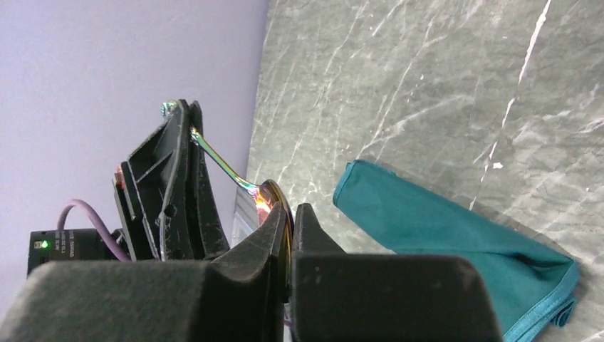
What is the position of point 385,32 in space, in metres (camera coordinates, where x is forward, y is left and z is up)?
(0.392, -0.100, 0.175)

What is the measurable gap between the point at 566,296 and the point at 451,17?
0.905ft

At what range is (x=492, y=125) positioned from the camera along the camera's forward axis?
0.964 feet

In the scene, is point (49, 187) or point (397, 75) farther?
point (49, 187)

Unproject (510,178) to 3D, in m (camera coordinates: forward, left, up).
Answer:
(0.284, -0.188, -0.008)

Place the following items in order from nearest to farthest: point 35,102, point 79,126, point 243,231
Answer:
point 35,102 < point 79,126 < point 243,231

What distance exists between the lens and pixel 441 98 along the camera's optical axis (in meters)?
0.335

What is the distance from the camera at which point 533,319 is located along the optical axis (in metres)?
0.243

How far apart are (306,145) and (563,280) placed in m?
0.383

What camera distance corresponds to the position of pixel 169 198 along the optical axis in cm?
22.7

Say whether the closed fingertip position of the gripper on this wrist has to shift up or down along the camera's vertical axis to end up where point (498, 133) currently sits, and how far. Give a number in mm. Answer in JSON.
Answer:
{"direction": "up", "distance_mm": 53}

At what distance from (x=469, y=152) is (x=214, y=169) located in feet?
1.842

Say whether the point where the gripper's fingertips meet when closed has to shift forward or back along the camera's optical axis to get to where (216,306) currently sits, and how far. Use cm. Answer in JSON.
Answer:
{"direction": "back", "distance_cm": 11.2}

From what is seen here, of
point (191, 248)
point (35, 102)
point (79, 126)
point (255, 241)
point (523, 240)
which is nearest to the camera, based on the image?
point (255, 241)

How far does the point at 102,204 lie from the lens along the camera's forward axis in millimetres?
604

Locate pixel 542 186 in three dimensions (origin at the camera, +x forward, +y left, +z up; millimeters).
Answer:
(263, -202, -14)

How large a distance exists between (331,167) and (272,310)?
16.88 inches

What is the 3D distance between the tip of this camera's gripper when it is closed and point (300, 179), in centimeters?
40.9

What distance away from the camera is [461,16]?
31.3cm

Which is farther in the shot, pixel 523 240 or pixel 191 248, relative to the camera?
pixel 523 240

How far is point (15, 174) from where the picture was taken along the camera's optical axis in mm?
510

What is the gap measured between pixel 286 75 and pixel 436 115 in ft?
1.058

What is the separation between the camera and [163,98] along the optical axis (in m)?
0.599

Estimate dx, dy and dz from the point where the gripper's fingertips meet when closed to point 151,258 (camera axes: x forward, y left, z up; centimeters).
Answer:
(9.2, 11.7, -5.1)

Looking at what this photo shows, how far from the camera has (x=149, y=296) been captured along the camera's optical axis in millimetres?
31

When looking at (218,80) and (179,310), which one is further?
(218,80)

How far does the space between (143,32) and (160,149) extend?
0.412 m
